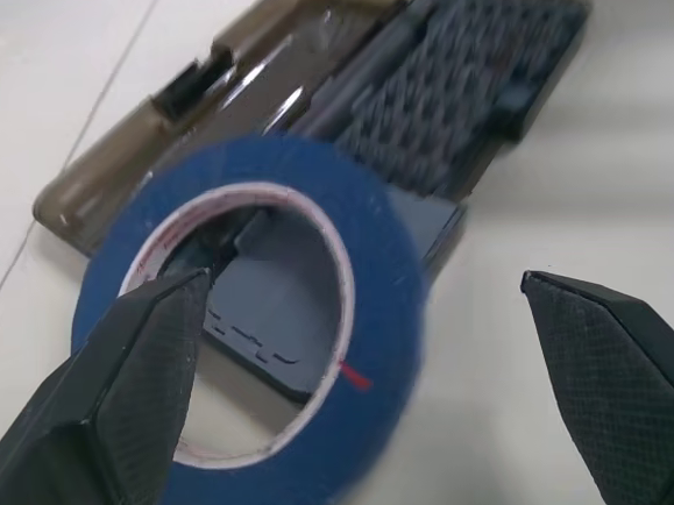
1. Answer this for the image: the tape roll located at <384, 284> closer to the camera than the point at <170, 342>?
No
2. What is the distance between the camera and the point at <482, 85>?
Its depth is about 17.2 centimeters.
3. Is it the case that the point at <267, 459> is closer to the camera than the point at <160, 346>?
No
4. whether the point at <113, 116> is farther from the viewer than the point at <177, 382>
Yes
5. Looking at this photo, what's the depth of the point at <167, 304>?
The point at <167, 304> sits about 7.9 centimeters away.
6. Based on this photo, what's the distance between the point at <113, 116> and the tape roll located at <384, 284>?
Somewhere around 19.9 centimeters.
7. Can you measure the point at <482, 85> to the point at <160, 346>?
They're about 15.0 centimeters apart.
